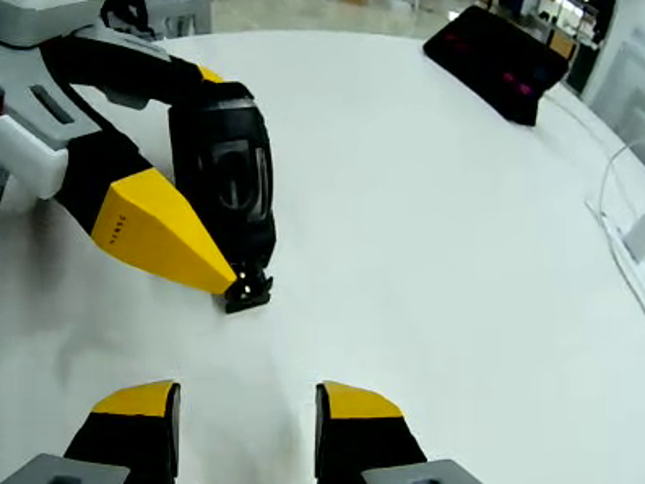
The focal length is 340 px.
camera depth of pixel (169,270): 102 mm
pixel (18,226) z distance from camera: 166 mm
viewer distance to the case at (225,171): 144 mm
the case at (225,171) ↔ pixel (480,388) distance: 180 mm
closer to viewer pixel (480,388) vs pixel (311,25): pixel (480,388)
